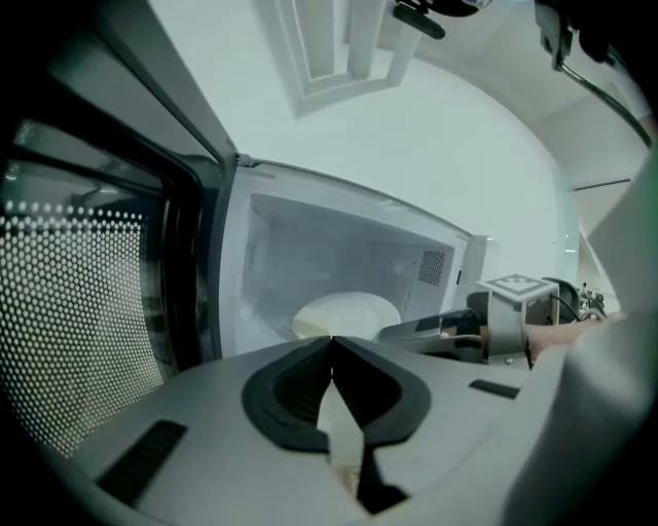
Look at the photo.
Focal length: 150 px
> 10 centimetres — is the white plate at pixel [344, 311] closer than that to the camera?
Nope.
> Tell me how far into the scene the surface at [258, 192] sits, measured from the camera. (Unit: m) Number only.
0.125
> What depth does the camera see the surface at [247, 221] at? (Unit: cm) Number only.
13.0
